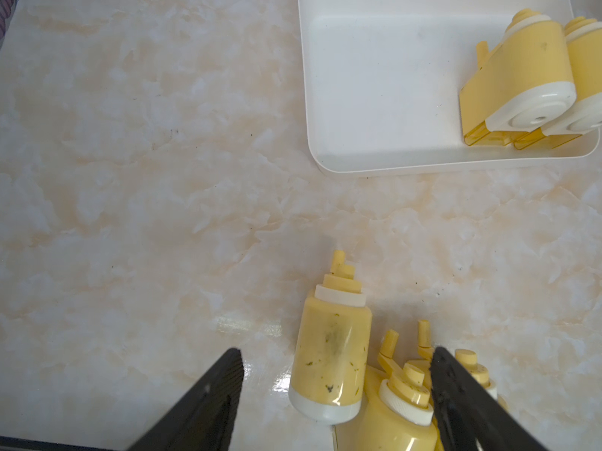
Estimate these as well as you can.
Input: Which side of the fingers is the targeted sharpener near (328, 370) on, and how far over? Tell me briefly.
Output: Around 0.5 centimeters to the left.
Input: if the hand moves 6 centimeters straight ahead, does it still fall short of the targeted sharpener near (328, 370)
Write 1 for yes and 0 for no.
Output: 0
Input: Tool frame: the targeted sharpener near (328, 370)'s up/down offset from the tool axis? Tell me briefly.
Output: Should be 5.1 centimeters down.
